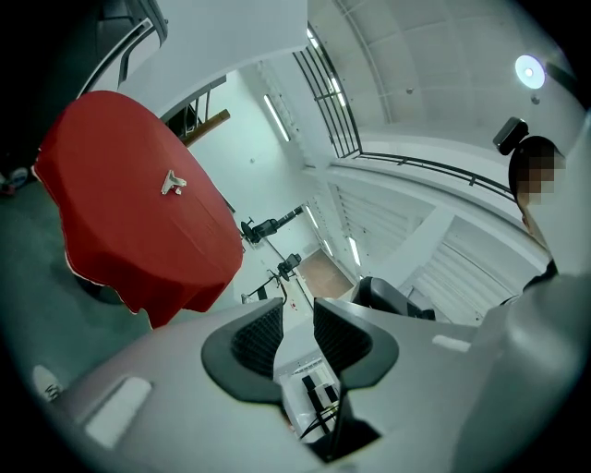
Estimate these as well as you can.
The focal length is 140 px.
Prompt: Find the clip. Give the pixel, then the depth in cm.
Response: column 172, row 182, 40 centimetres

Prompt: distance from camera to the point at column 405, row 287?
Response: ~79 centimetres

